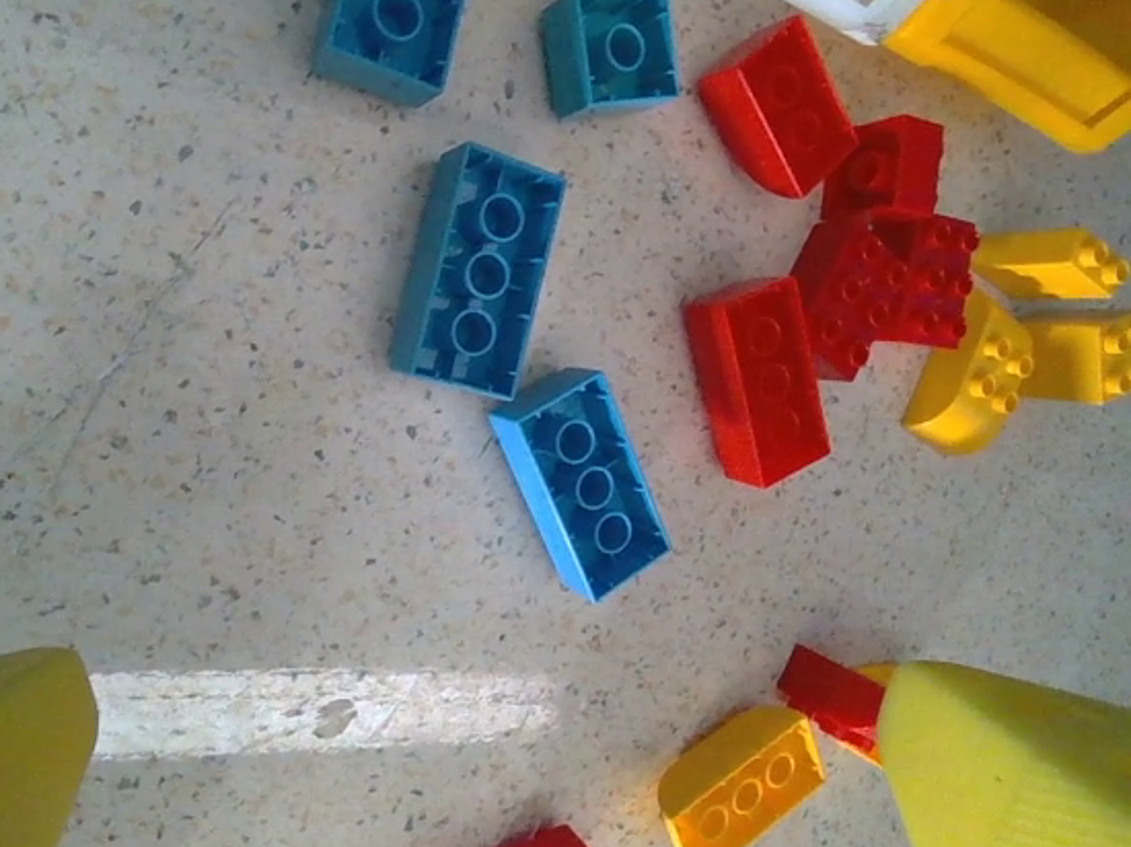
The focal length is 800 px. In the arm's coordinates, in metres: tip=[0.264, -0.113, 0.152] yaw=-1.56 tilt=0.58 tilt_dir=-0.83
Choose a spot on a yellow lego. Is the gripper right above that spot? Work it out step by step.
Yellow lego: pixel (731, 786)
Spot straight below the gripper: (263, 482)
Gap right in the image: about 0.152 m
Gap up in the image: about -0.117 m
Image right, in the arm's axes = (cos(yaw), sin(yaw)) = (cos(-1.56), sin(-1.56)) = (0.011, -1.000)
Image up, in the arm's axes = (-sin(yaw), cos(yaw)) = (1.000, 0.011)
Move = gap right * image right + gap up * image up = 0.152 * (0.011, -1.000) + (-0.117) * (1.000, 0.011) = (-0.115, -0.153) m
Target = tip + move = (0.264, -0.113) + (-0.115, -0.153) = (0.149, -0.266) m
Length of the move = sqrt((-0.115)^2 + (-0.153)^2) = 0.191 m
Lined up (within 0.02 m)? 0.191 >= 0.02, so no
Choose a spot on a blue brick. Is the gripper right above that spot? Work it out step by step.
Blue brick: pixel (566, 445)
Spot straight below the gripper: (263, 482)
Gap right in the image: about 0.086 m
Gap up in the image: about 0.007 m
Image right, in the arm's axes = (cos(yaw), sin(yaw)) = (cos(-1.56), sin(-1.56)) = (0.011, -1.000)
Image up, in the arm's axes = (-sin(yaw), cos(yaw)) = (1.000, 0.011)
Move = gap right * image right + gap up * image up = 0.086 * (0.011, -1.000) + 0.007 * (1.000, 0.011) = (0.008, -0.086) m
Target = tip + move = (0.264, -0.113) + (0.008, -0.086) = (0.272, -0.199) m
Length of the move = sqrt(0.008^2 + (-0.086)^2) = 0.086 m
Lined up (within 0.02 m)? 0.086 >= 0.02, so no
